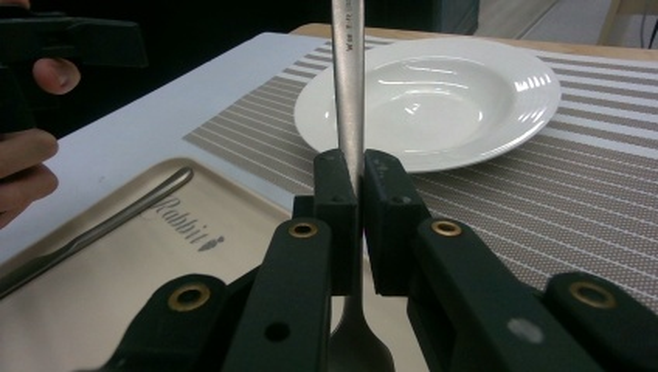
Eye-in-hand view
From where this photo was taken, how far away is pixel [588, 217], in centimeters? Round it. 21 cm, roughly.
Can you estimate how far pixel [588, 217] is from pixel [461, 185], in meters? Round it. About 0.08 m, straight-line.
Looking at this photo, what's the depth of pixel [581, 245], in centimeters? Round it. Roughly 19 cm.
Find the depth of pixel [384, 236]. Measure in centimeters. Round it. 8 cm from the camera.
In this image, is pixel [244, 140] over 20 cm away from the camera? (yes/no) Yes
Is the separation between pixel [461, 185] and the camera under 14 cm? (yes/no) No
